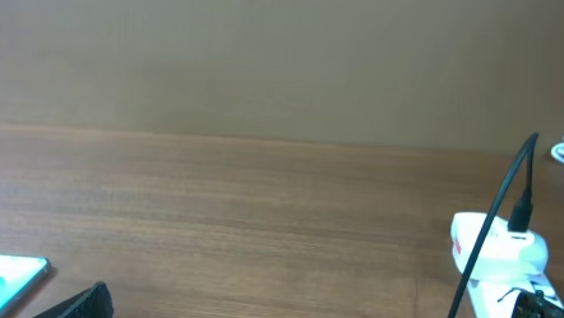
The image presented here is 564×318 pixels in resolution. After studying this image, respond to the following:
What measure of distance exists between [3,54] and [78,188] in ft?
0.979

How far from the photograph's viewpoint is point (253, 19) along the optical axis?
1.876ft

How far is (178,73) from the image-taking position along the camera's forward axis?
623mm

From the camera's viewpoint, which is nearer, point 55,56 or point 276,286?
point 276,286

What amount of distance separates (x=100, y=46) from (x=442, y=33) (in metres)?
0.488

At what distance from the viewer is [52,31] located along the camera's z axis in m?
0.626

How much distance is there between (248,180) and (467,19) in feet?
1.168

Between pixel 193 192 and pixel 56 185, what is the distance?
0.168 meters

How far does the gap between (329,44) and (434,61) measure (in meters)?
0.147

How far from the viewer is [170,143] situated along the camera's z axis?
628 mm

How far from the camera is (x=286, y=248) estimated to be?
1.332 ft

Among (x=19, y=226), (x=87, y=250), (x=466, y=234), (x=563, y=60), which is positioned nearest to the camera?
(x=466, y=234)

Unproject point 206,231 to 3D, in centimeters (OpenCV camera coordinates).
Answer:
(-7.7, 7.5, 43.2)

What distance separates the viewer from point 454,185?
20.13 inches

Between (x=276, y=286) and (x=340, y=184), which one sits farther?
(x=340, y=184)

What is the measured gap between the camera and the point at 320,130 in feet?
2.063

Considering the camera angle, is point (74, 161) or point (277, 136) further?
point (277, 136)

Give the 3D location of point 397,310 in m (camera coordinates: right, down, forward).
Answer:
(0.094, 0.123, 0.330)

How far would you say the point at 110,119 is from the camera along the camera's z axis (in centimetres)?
67.6

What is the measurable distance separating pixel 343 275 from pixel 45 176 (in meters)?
0.401

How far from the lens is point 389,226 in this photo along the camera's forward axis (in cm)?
43.6

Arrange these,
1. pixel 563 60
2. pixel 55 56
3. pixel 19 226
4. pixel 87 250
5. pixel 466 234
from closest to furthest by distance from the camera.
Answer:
1. pixel 466 234
2. pixel 87 250
3. pixel 19 226
4. pixel 563 60
5. pixel 55 56

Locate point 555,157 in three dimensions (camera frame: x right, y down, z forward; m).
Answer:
(0.396, -0.002, 0.568)
